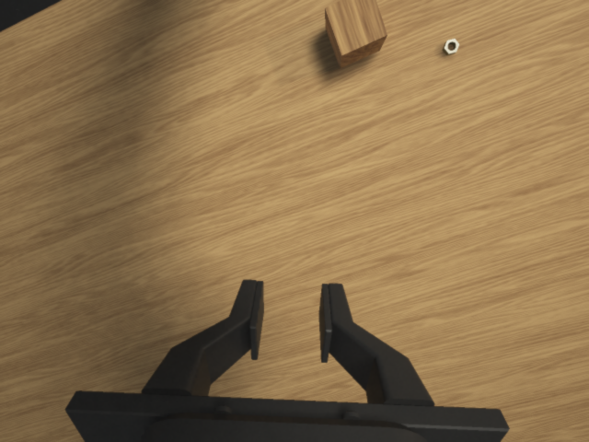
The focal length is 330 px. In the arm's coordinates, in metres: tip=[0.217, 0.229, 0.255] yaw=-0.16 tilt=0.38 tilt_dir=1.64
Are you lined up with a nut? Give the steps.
Nut: pixel (453, 43)
Going straight down, the gripper lands at: (314, 209)
Error right in the picture ≈ 0.132 m
Error up in the picture ≈ 0.179 m
Picture right, in the arm's axes = (cos(yaw), sin(yaw)) = (cos(-0.16), sin(-0.16)) = (0.987, -0.159)
Picture up, in the arm's axes = (-sin(yaw), cos(yaw)) = (0.159, 0.987)
Move = error right · picture right + error up · picture up = 0.132 · (0.987, -0.159) + 0.179 · (0.159, 0.987) = (0.159, 0.156) m
New position = tip + move = (0.217, 0.229) + (0.159, 0.156) = (0.376, 0.385) m
Distance to move = √(0.159² + 0.156²) = 0.223 m
Lined up (within 0.02 m)? 0.223 ≥ 0.02, so no
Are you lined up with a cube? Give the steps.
Cube: pixel (354, 29)
Going straight down, the gripper lands at: (314, 209)
Error right in the picture ≈ 0.029 m
Error up in the picture ≈ 0.177 m
Picture right, in the arm's axes = (cos(yaw), sin(yaw)) = (cos(-0.16), sin(-0.16)) = (0.987, -0.159)
Picture up, in the arm's axes = (-sin(yaw), cos(yaw)) = (0.159, 0.987)
Move = error right · picture right + error up · picture up = 0.029 · (0.987, -0.159) + 0.177 · (0.159, 0.987) = (0.057, 0.170) m
New position = tip + move = (0.217, 0.229) + (0.057, 0.170) = (0.274, 0.399) m
Distance to move = √(0.057² + 0.170²) = 0.179 m
Lined up (within 0.02 m)? 0.179 ≥ 0.02, so no
